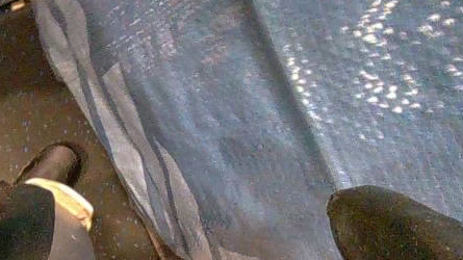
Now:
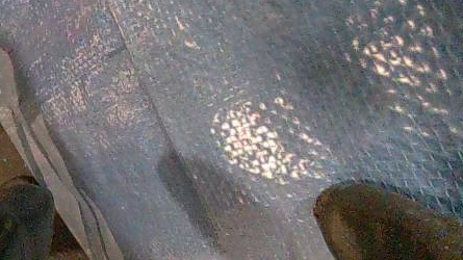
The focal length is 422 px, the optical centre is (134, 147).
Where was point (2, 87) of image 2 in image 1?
[70, 40]
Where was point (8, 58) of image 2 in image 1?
[80, 8]
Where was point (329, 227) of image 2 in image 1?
on the gripper
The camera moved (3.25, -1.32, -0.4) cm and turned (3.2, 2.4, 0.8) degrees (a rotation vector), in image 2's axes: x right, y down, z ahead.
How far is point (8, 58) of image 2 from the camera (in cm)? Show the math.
Same point in image 1: (80, 8)
Lens distortion: small
Corrected for the turn = (80, 8) rotated by (-3.2, -2.4, -0.8) degrees = (61, 34)
Shift in x = 61 - 8 = 53 px
Pixels from centre = 61 - 134 = -73 px
Depth = (focal length × move right - pixels from centre × move ahead) / shift = (422 × 3.25 - (-73) × (-0.4)) / 53 = (1371.5 - 29.2) / 53 = 1342.3 / 53 = 25.3 cm
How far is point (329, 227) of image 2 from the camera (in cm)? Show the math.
Same point in image 1: it moves with the camera, so can't triangulate
Depth ≈ 9.9 cm
